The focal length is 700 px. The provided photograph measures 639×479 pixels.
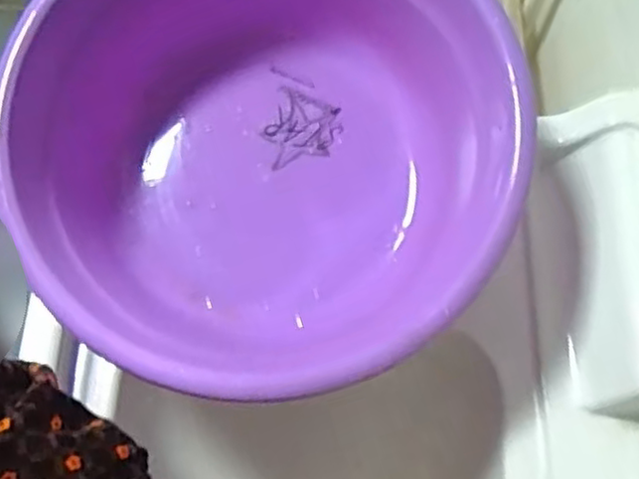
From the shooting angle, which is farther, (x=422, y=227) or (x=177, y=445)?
(x=177, y=445)

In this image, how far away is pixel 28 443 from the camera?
34.5 cm

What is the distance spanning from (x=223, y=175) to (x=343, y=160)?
92 millimetres

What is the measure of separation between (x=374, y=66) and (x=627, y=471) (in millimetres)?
327

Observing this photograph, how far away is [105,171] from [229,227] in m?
0.105

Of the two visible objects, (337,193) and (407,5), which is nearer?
(407,5)

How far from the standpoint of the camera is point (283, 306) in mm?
505

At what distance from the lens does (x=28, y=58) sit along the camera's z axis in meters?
0.445

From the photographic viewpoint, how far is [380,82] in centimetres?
52.2

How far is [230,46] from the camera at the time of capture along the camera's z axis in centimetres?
53.5

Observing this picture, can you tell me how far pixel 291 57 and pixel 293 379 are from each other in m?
0.267

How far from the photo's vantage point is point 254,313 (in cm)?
50.4

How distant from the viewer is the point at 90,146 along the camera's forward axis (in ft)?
1.701

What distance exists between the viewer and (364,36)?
1.675ft

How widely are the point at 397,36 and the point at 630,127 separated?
176 millimetres

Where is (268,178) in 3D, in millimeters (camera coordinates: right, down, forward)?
(-39, -47, 535)

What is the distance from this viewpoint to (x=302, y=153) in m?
0.540

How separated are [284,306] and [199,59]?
19.9 cm

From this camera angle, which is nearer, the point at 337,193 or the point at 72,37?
the point at 72,37

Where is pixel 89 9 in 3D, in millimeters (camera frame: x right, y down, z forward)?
(-154, -154, 466)

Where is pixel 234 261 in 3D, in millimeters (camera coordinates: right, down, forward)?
(-64, 17, 518)
